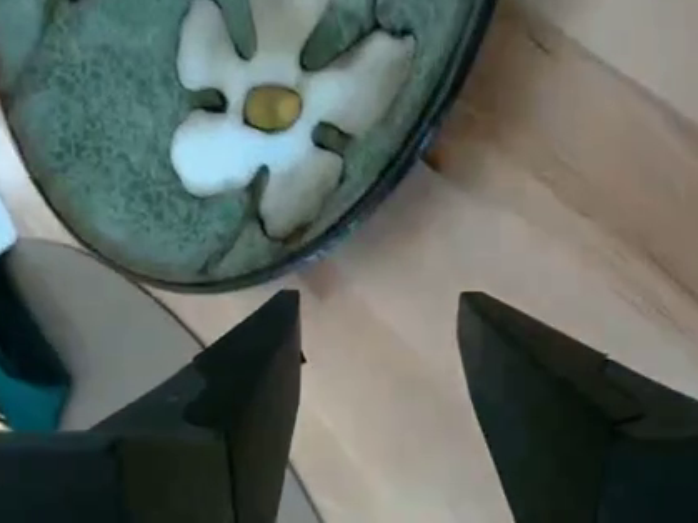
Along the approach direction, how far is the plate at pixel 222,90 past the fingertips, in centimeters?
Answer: 8 centimeters.
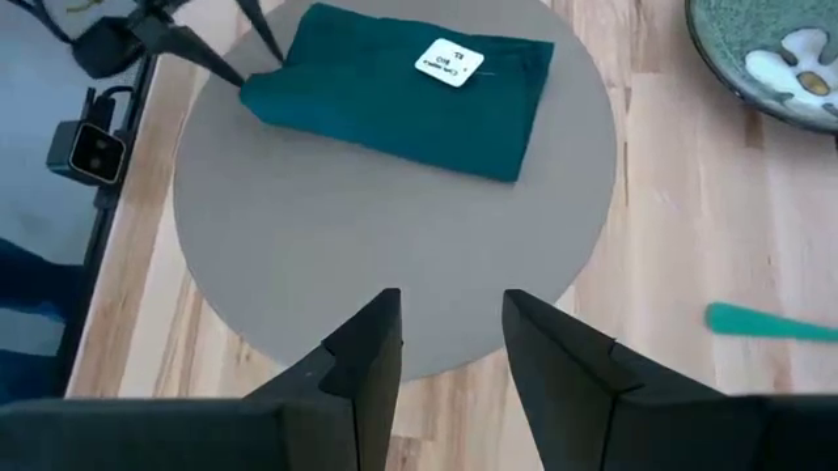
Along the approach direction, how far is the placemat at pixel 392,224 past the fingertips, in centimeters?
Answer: 23 centimeters.
